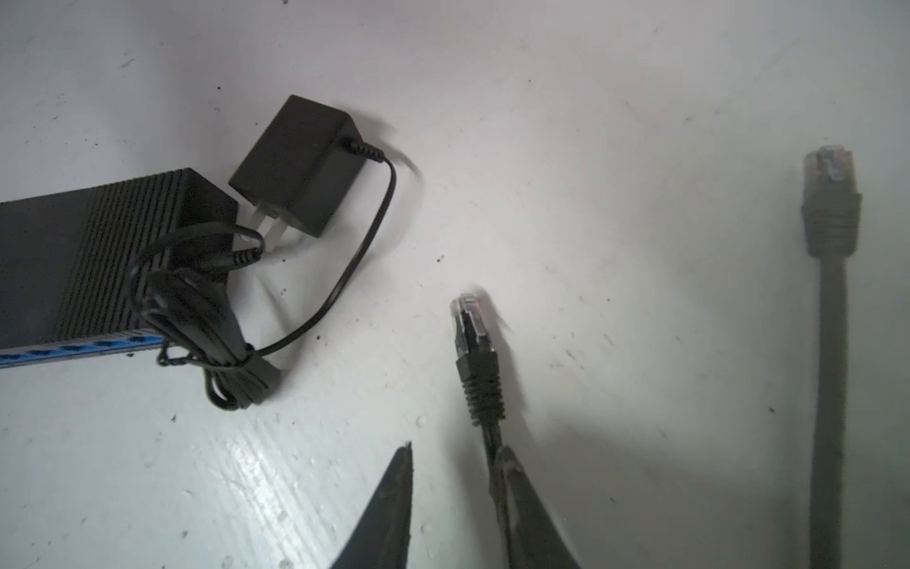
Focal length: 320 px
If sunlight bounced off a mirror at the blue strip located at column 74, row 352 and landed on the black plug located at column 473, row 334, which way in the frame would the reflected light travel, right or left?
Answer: right
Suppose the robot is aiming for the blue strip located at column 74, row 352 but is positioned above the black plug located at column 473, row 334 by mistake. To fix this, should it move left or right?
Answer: left
